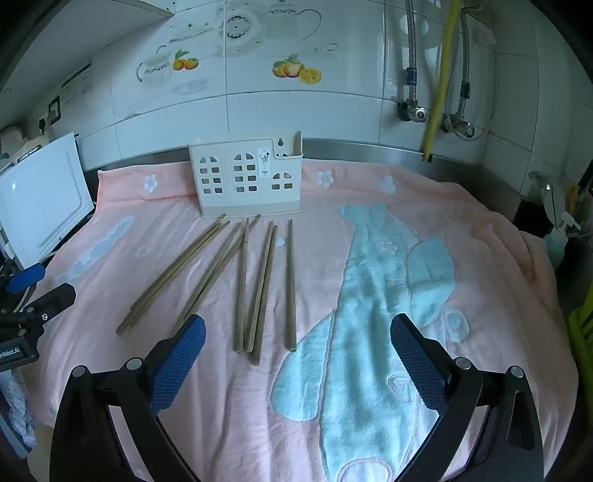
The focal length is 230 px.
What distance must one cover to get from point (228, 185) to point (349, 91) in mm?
314

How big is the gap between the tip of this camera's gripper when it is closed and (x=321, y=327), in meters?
0.112

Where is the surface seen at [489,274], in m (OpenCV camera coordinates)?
(0.317, 0.037, 0.274)

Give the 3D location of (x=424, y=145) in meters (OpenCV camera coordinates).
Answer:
(0.302, -0.252, 0.434)

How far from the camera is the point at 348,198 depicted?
1.531ft

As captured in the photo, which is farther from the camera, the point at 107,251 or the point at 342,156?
the point at 342,156

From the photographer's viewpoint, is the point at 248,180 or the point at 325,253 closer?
the point at 325,253

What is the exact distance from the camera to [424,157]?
43.3 cm

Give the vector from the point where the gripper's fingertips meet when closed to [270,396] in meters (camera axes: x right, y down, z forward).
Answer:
(-0.024, 0.090, 0.040)

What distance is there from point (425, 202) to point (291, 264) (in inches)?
13.68

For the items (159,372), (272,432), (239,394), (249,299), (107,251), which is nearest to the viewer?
(159,372)

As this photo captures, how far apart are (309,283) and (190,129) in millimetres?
435

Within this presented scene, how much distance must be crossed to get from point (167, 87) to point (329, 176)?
1.416 ft

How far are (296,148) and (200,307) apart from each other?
1.003 ft

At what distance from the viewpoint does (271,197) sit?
391 mm

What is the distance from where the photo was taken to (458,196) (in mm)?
425

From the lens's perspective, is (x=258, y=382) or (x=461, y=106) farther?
(x=461, y=106)

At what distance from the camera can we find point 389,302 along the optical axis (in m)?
0.242

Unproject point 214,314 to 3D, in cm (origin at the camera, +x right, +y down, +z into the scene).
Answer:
(-9.1, 7.0, 23.8)

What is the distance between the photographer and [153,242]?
341 millimetres

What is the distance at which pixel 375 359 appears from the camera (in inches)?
7.69

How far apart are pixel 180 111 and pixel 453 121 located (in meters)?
0.619

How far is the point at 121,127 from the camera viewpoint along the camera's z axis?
39.4 cm

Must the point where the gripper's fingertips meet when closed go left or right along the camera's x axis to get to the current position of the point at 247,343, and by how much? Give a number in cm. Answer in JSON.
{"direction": "left", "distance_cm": 5.0}

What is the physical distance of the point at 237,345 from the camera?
0.210 meters

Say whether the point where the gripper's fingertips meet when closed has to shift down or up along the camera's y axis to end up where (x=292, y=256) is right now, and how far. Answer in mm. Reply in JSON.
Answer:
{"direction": "up", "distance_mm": 31}

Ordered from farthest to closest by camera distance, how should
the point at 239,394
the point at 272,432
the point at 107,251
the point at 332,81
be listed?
the point at 332,81 → the point at 107,251 → the point at 239,394 → the point at 272,432
